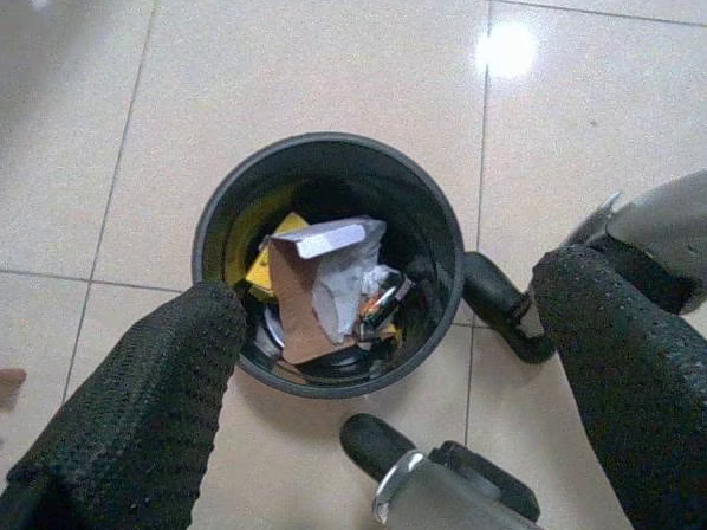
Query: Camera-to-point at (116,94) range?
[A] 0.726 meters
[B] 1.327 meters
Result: [A]
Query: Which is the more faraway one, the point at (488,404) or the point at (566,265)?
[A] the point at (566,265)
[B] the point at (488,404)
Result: [B]
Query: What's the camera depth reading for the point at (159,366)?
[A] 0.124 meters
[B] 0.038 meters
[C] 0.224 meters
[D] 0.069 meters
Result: [D]
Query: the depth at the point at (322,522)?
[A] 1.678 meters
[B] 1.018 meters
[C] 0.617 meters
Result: [C]
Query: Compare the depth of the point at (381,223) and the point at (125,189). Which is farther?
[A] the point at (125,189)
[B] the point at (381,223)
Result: [A]
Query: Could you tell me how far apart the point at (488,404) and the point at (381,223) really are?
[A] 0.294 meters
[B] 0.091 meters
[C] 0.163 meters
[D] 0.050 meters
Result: [A]
